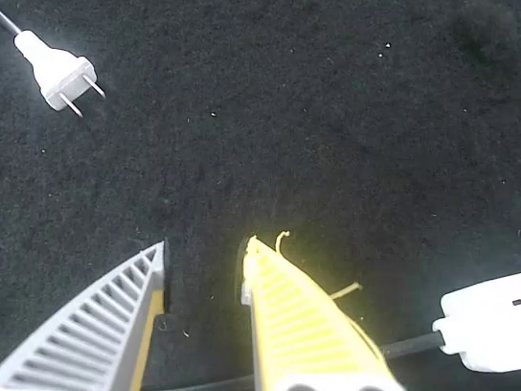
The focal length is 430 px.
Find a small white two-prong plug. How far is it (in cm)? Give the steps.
Pixel: (64, 75)
Opposite edges: (37, 82), (83, 57)
Size in the image = √((83 - 37)² + (82 - 57)²) = 52 px
Actual size ≈ 2.3 cm
Depth = focal length × actual size / size in the image = 430 × 2.3 / 52 = 19.0 cm
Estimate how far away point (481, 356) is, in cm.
14.4
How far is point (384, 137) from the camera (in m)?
0.196
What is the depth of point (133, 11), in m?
0.222
